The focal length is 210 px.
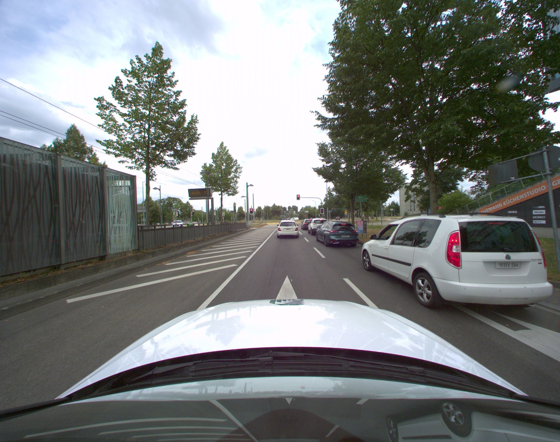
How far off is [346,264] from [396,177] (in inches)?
447

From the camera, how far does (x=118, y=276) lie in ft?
18.3

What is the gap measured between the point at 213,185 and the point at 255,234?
6077 mm

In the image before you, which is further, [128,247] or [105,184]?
[128,247]

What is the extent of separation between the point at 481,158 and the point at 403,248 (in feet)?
25.4

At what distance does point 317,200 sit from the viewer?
36.2 metres

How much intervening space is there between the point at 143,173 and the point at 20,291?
5647 mm

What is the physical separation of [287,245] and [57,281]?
9.20 m

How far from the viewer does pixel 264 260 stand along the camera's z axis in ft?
25.5

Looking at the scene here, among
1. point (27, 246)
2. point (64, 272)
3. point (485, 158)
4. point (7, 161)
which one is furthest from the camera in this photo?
point (485, 158)

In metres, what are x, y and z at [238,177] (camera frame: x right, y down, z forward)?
(-4.05, -3.65, 18.55)

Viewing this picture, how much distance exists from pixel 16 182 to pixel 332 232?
10.8 meters

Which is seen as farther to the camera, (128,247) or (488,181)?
(128,247)

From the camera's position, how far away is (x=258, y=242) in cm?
1435

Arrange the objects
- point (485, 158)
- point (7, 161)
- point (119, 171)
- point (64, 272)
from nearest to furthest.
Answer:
point (7, 161) → point (64, 272) → point (119, 171) → point (485, 158)

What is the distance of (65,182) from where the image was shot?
16.7ft

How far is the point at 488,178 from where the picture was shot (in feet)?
19.8

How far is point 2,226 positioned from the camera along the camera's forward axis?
4.01 metres

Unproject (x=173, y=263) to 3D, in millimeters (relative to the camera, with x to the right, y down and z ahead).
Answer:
(-3954, 1540, 7497)

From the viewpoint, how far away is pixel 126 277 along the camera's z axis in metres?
5.73

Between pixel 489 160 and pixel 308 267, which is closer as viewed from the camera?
pixel 308 267

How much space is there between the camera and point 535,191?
16.4 m

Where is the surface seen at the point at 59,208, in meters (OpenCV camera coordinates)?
(-5.17, -0.26, 4.81)
